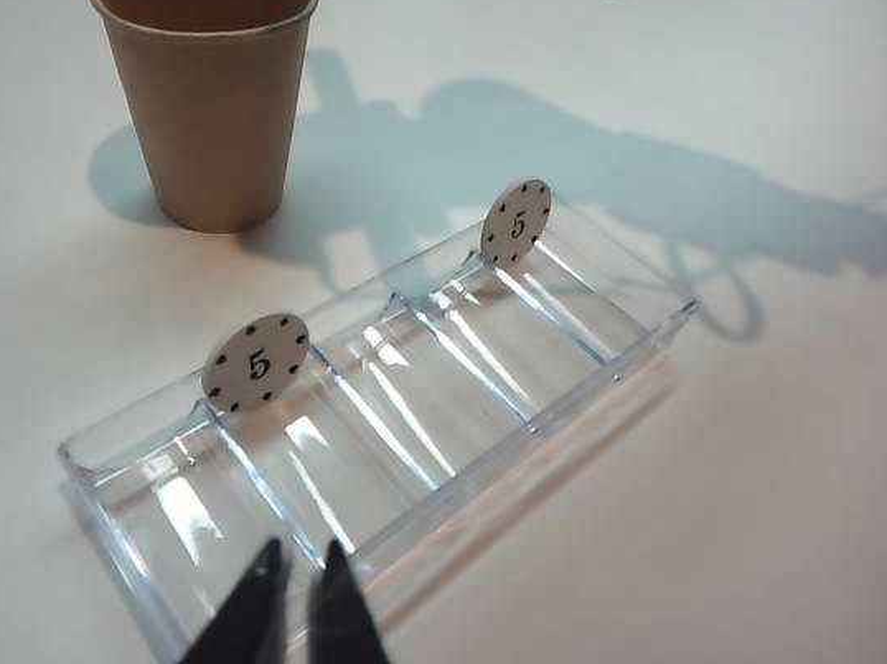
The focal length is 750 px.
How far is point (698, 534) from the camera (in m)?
0.233
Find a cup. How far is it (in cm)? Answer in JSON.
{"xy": [205, 12], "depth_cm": 28.1}
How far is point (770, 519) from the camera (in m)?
0.239
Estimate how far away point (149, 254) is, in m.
0.287
